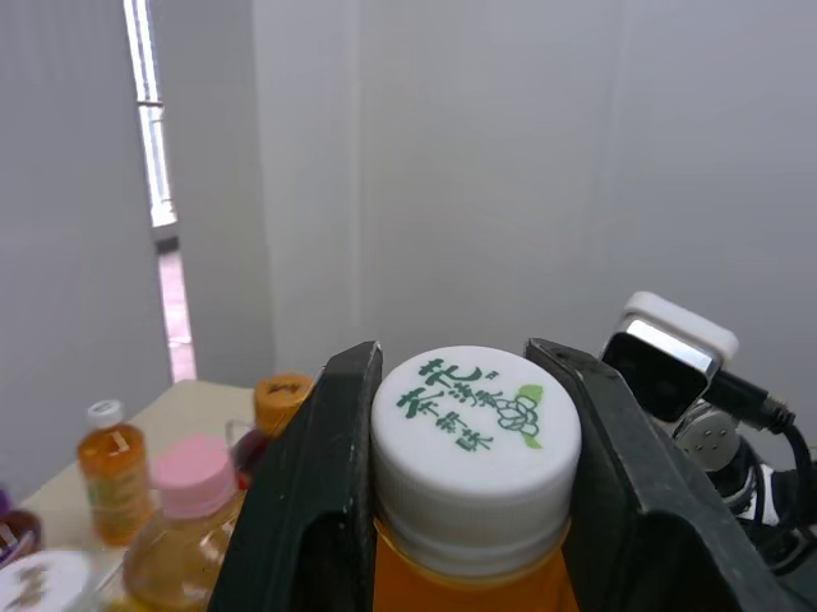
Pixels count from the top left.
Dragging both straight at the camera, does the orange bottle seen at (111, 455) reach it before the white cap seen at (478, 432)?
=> no
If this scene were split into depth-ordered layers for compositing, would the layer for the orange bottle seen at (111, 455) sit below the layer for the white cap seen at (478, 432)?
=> yes
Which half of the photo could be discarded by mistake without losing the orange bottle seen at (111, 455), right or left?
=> right
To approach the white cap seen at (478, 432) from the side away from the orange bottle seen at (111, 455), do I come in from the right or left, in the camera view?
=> right
